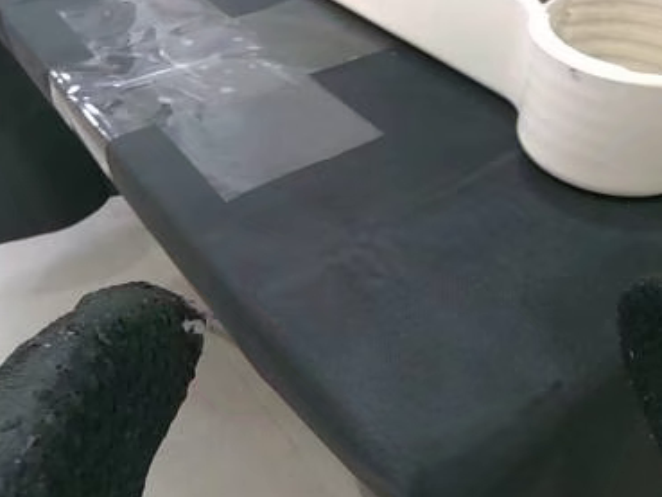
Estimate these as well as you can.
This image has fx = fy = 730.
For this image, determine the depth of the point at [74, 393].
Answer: 7.1 cm.
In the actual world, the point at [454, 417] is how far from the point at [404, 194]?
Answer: 8.7 cm.
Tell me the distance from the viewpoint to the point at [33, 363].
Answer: 7.3 cm.
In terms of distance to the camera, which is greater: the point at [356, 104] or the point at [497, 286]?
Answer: The point at [356, 104].
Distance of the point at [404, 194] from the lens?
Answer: 23.3 cm.
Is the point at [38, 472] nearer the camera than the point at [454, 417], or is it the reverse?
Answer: The point at [38, 472].
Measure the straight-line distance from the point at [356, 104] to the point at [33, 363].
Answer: 21.7 cm.
